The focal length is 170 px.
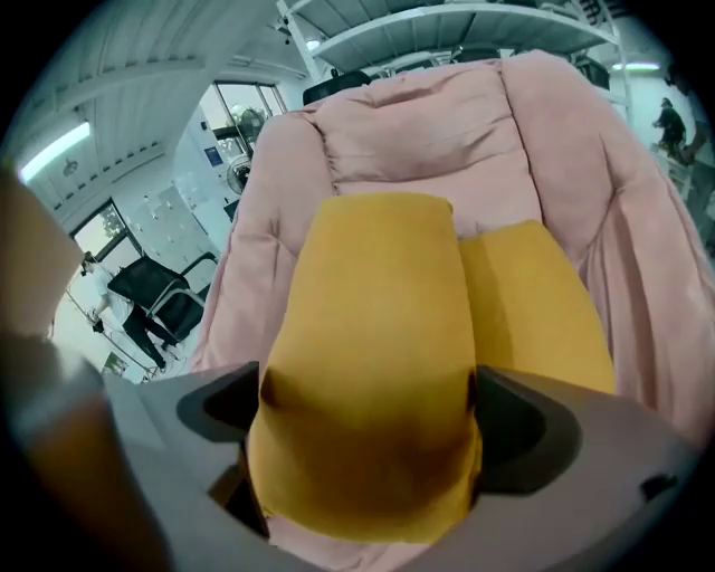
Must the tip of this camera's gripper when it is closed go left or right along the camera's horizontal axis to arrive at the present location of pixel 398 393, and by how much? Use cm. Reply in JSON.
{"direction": "right", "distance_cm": 3.1}

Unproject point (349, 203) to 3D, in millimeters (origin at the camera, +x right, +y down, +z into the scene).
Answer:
(-12, -84, 165)

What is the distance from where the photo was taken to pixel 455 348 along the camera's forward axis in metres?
0.104

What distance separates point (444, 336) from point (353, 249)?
0.096 m

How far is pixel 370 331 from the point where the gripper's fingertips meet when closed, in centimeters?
2.6

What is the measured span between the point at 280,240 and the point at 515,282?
30.7cm

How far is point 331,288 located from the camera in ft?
0.413

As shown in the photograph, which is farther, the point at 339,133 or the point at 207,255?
the point at 207,255

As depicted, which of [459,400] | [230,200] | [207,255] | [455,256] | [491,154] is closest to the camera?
[459,400]

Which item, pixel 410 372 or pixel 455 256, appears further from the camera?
pixel 455 256

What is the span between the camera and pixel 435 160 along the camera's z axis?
0.230 metres

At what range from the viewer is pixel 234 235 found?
9.13 inches

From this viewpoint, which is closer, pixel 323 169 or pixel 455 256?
pixel 455 256

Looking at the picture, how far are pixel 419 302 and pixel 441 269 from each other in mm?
35

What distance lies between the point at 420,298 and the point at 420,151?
26.2 cm

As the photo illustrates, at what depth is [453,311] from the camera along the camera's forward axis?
0.114 meters

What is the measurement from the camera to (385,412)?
0.306 feet

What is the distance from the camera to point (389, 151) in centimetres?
24.2

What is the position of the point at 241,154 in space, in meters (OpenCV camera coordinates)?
(-3.279, -3.601, 3.401)

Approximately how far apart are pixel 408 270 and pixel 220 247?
3.629 metres

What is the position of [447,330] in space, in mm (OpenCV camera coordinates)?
(61, 32, 108)

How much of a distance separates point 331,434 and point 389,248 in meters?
0.143

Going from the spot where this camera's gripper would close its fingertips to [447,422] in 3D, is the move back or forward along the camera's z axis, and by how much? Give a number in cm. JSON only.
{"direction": "back", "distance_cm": 1.9}

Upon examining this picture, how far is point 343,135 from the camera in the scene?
250mm

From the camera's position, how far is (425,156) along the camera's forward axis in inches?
9.12

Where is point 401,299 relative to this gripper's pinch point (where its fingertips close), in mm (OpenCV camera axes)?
(36, -42, 12)

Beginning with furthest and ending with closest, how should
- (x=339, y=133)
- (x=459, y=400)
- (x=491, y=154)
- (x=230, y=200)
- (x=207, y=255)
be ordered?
(x=230, y=200) → (x=207, y=255) → (x=339, y=133) → (x=491, y=154) → (x=459, y=400)
